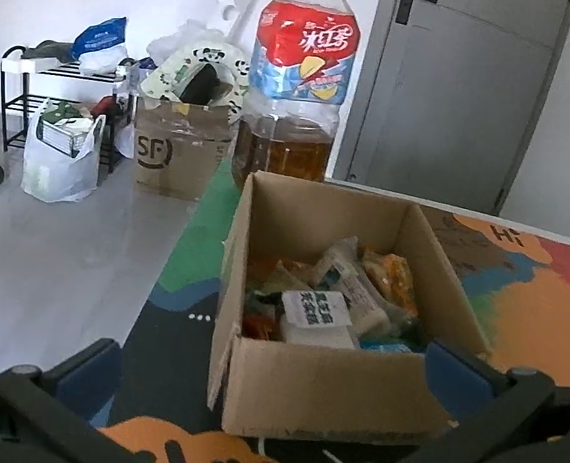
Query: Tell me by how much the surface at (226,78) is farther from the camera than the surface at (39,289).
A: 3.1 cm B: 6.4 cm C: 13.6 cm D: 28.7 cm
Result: D
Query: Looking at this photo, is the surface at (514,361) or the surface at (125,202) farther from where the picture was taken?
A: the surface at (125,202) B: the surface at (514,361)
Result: A
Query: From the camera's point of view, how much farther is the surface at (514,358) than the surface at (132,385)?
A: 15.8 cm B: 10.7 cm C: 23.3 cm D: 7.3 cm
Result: B
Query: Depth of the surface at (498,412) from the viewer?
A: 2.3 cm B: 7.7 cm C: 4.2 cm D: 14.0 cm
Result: B
